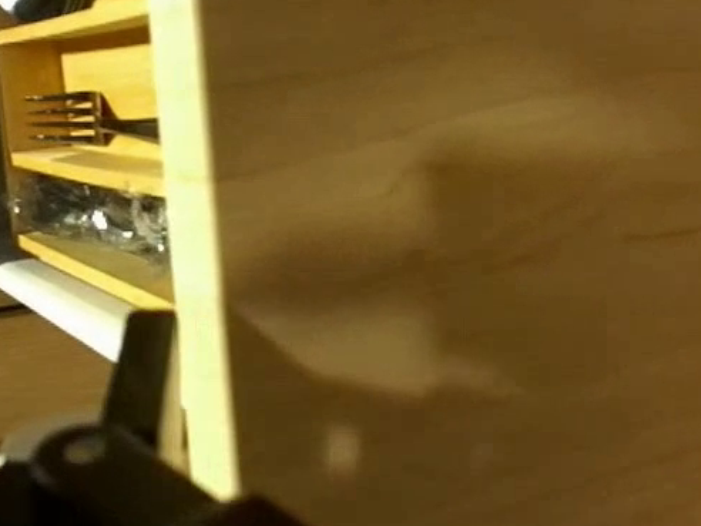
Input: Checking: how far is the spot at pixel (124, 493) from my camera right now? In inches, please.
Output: About 4.2 inches from the camera.
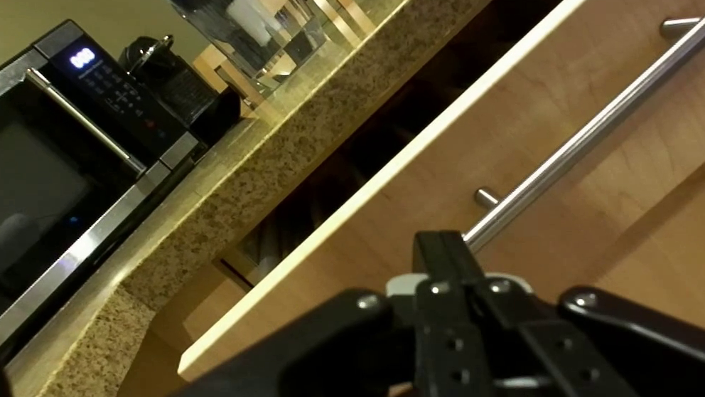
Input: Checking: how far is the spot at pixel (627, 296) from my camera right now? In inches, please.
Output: About 20.5 inches from the camera.
